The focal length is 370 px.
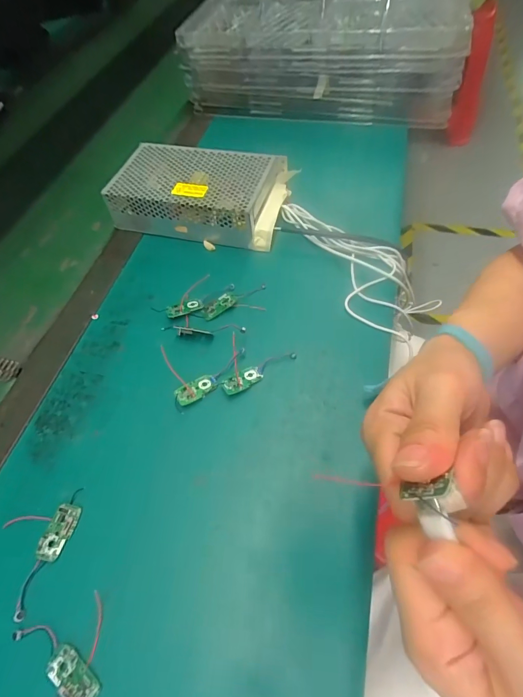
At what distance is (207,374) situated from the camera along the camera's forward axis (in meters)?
0.348

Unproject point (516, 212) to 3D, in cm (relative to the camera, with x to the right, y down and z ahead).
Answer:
(21.6, -11.5, 31.7)

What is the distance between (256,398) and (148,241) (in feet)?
0.829

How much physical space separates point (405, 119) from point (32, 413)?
0.601 meters

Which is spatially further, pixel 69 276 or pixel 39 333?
pixel 69 276

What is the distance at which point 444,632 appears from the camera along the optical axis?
0.145 metres

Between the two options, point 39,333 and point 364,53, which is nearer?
point 39,333

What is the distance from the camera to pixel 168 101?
0.598 meters

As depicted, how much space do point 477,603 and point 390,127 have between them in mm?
592

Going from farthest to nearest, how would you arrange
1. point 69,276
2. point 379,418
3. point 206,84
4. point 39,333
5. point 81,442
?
1. point 206,84
2. point 69,276
3. point 39,333
4. point 81,442
5. point 379,418

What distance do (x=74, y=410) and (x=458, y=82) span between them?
2.005 ft

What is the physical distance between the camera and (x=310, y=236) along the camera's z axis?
418 mm

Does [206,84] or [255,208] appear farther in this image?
[206,84]

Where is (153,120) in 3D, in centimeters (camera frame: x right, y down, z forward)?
(-17.7, -37.5, 61.3)

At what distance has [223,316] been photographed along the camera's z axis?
382mm

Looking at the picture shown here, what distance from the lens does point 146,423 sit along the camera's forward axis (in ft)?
1.056

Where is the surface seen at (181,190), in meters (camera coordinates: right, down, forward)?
(-0.090, -0.176, 0.418)

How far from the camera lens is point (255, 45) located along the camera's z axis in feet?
1.661

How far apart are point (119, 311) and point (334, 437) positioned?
25.6 centimetres

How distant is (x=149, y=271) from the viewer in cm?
42.7

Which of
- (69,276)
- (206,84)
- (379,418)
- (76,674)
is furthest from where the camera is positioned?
(206,84)

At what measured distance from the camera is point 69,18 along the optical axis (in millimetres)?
847

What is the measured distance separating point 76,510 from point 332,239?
354mm
